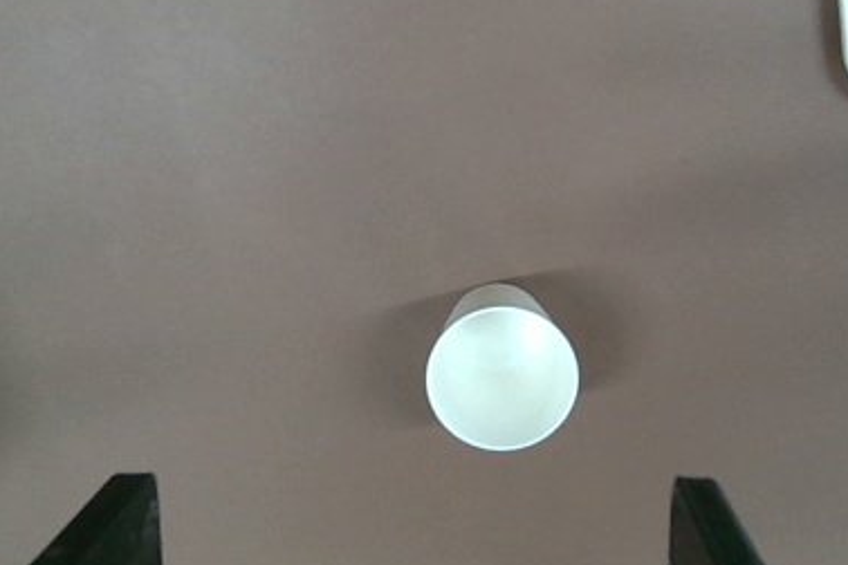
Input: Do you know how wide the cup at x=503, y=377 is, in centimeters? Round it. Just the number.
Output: 8
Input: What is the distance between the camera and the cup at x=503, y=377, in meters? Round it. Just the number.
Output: 0.44
